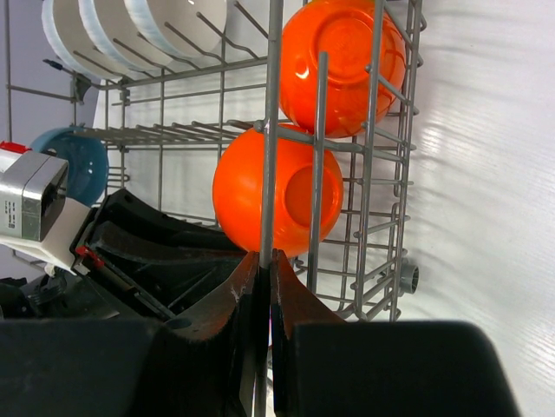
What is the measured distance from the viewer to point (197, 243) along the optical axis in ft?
0.901

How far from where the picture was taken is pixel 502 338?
295 mm

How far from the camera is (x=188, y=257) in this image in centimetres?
25.9

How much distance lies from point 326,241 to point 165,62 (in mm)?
285

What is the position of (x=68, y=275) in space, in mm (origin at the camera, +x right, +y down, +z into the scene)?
(-158, 48, 255)

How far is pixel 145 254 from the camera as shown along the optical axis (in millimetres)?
238

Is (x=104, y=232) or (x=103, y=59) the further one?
(x=103, y=59)

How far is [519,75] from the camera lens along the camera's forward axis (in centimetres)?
27.4

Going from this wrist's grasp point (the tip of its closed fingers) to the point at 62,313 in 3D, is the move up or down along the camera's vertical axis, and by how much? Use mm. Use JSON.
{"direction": "down", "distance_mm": 58}

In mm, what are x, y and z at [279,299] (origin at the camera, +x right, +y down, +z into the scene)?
(0, 23, 89)

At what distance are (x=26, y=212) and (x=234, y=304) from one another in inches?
7.15

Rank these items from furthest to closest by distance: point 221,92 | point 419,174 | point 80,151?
point 80,151
point 221,92
point 419,174

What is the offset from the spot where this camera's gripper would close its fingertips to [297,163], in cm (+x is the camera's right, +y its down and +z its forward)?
(1.7, -5.0, 7.6)

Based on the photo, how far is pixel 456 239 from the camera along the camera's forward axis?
0.308 meters

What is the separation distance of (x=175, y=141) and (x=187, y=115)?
38 millimetres

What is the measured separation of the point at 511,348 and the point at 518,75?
0.229 metres

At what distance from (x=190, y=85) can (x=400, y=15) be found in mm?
265

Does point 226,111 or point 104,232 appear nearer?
point 104,232

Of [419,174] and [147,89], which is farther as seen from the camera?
[147,89]

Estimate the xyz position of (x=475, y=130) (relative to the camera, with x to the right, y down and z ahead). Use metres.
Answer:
(0.169, -0.069, 0.293)

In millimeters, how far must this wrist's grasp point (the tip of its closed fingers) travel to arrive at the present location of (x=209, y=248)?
137

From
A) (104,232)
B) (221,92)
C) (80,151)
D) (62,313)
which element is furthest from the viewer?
(80,151)

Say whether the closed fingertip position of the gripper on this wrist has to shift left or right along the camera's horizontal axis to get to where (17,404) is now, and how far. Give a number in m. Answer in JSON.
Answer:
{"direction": "left", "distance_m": 0.017}

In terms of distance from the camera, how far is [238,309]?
8.4cm

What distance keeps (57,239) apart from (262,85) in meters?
0.260

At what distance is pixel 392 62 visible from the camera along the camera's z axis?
233 mm

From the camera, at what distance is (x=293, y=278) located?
0.349 ft
